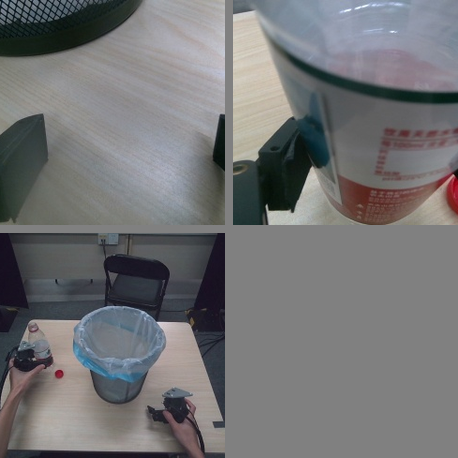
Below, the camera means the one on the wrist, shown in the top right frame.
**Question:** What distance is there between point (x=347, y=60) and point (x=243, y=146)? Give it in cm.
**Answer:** Approximately 11.0 cm

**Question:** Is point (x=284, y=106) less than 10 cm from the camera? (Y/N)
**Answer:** N

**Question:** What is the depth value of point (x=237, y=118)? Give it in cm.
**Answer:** Approximately 18.1 cm

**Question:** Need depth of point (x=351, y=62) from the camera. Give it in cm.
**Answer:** Approximately 11.5 cm

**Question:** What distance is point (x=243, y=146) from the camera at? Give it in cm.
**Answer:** Approximately 16.5 cm

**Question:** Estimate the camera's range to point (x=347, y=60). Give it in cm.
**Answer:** Approximately 11.6 cm

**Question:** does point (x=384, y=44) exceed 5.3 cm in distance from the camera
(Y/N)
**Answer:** Y

